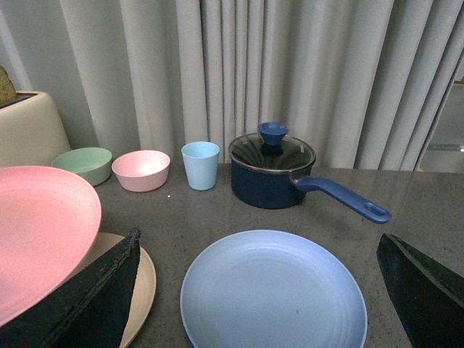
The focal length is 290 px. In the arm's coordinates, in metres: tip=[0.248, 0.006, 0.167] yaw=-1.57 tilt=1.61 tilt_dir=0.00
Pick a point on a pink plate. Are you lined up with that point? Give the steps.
Pink plate: pixel (51, 208)
Spot straight below the gripper: below the image
Offset right in the image ~ -0.245 m
Offset up in the image ~ 0.230 m
Image right, in the arm's axes = (cos(yaw), sin(yaw)) = (cos(-1.57), sin(-1.57)) = (0.001, -1.000)
Image up, in the arm's axes = (-sin(yaw), cos(yaw)) = (1.000, 0.001)
Move = offset right * image right + offset up * image up = -0.245 * (0.001, -1.000) + 0.230 * (1.000, 0.001) = (0.230, 0.245) m
Goal = tip + move = (0.248, 0.006) + (0.230, 0.245) = (0.478, 0.251) m
Length of the move = sqrt(0.230**2 + 0.245**2) = 0.336 m
Lined up (within 0.02 m)? 0.336 >= 0.02, so no
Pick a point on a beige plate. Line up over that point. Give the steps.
Beige plate: pixel (142, 286)
Spot straight below the gripper: below the image
Offset right in the image ~ -0.129 m
Offset up in the image ~ 0.186 m
Image right, in the arm's axes = (cos(yaw), sin(yaw)) = (cos(-1.57), sin(-1.57)) = (0.001, -1.000)
Image up, in the arm's axes = (-sin(yaw), cos(yaw)) = (1.000, 0.001)
Move = offset right * image right + offset up * image up = -0.129 * (0.001, -1.000) + 0.186 * (1.000, 0.001) = (0.186, 0.129) m
Goal = tip + move = (0.248, 0.006) + (0.186, 0.129) = (0.434, 0.135) m
Length of the move = sqrt(0.186**2 + 0.129**2) = 0.226 m
Lined up before the move (within 0.02 m)? 0.226 >= 0.02, so no
